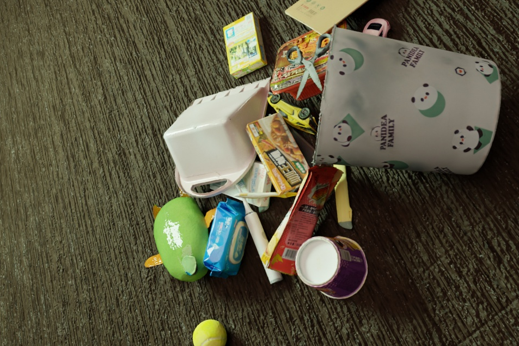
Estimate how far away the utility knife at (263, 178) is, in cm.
102.9
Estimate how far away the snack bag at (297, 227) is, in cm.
90.5
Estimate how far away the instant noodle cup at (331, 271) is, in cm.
87.2
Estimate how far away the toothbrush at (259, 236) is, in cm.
98.1
